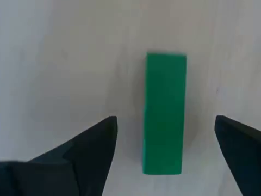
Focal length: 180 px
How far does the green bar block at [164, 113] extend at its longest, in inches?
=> About 3.1 in.
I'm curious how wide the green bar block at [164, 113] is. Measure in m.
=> About 0.026 m.
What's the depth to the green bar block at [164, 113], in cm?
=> About 11.2 cm.
